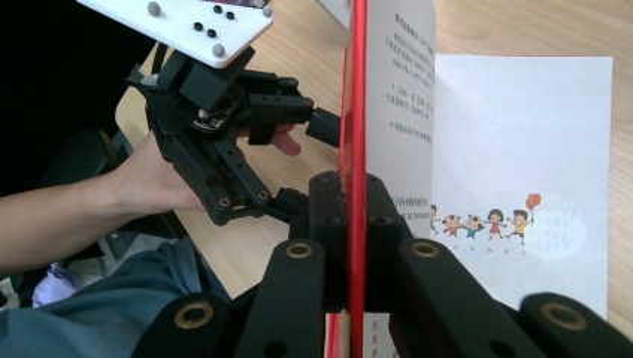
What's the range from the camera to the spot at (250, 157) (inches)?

14.4 inches.

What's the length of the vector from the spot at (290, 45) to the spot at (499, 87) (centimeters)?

21.8 centimeters.

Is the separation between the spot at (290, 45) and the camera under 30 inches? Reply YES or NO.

YES.

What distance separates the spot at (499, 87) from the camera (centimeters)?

26.2 centimeters.

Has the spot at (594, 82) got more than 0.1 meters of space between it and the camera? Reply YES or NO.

YES.

